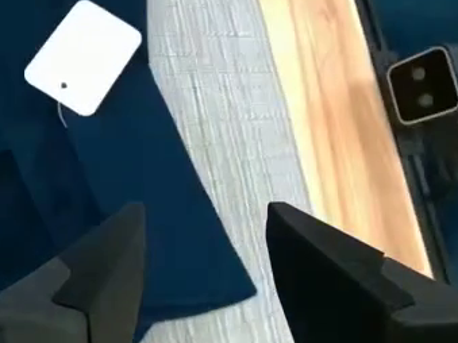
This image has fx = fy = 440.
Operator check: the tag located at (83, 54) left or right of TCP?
Left.
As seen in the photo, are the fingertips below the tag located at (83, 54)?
Yes.
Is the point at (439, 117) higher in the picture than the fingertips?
Yes.
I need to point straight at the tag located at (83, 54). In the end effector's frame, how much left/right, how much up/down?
5.2 centimetres left, then 2.6 centimetres up.
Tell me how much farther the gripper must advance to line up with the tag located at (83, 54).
12.0 centimetres.
